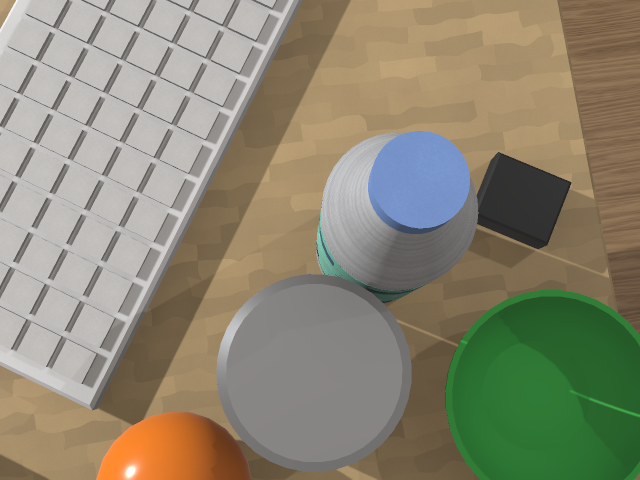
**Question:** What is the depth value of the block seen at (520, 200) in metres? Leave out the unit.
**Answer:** 0.421

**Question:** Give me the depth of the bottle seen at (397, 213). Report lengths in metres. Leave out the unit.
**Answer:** 0.256

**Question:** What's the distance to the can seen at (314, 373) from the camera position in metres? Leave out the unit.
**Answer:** 0.318

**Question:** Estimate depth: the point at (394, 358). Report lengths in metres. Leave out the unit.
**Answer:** 0.320

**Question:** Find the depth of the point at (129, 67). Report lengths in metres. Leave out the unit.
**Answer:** 0.431

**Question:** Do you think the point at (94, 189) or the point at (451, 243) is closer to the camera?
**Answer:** point at (451, 243)

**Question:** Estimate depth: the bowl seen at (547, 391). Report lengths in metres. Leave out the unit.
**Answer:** 0.424

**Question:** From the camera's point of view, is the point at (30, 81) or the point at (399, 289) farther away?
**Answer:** point at (30, 81)

